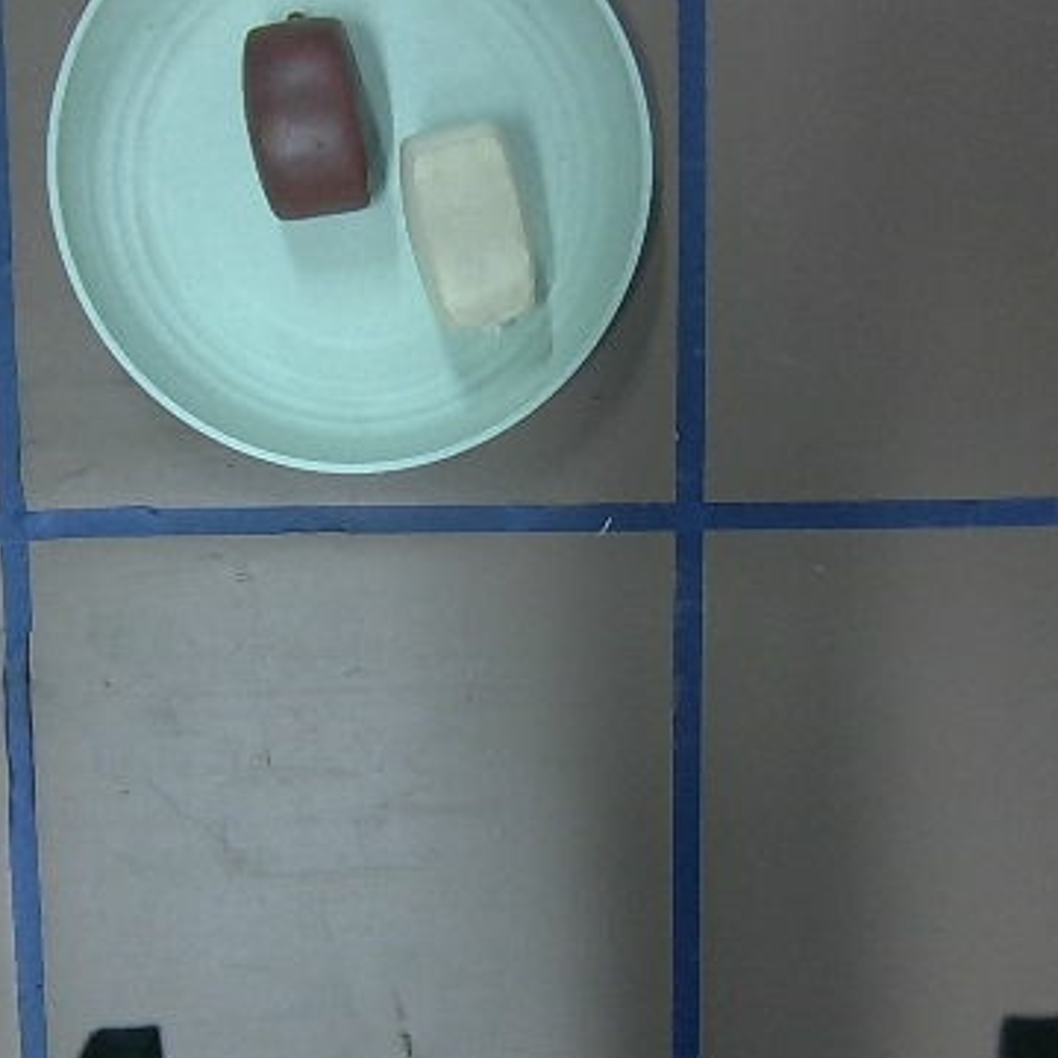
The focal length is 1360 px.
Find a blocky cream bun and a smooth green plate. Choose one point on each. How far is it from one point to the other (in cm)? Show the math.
Blocky cream bun: pixel (474, 221), depth ≈ 43.2 cm
Smooth green plate: pixel (151, 298), depth ≈ 47.1 cm
Difference in the image plane ≈ 11.3 cm
Depth difference = 47.1 - 43.2 = 3.9 cm
Distance = √(difference in the image plane² + depth difference²) = √(11.3² + 3.9²) = 12.0 cm
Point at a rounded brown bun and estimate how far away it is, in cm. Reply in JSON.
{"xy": [307, 119], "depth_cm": 43.0}
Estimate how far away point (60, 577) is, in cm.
48.9
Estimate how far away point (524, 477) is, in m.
0.484
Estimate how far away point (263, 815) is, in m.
0.498
